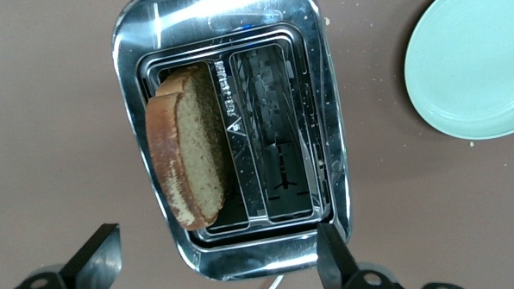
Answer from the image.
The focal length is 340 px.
What move in the plane perpendicular to the gripper's axis makes the tool tip face the toaster at <247, 20> head-on? 1cm right, then 11cm up
To get my fingers lined up with the mint-green plate at <459, 63>, which way and how far do I move sideways? 27cm right
Say whether the bread slice at <184, 128> is left of the gripper. Yes
Where along the depth axis is the bread slice at <184, 128>, counting from the camera? 21cm
what's the forward distance to the toaster at <247, 20> from the fingertips along the approach axis 7cm
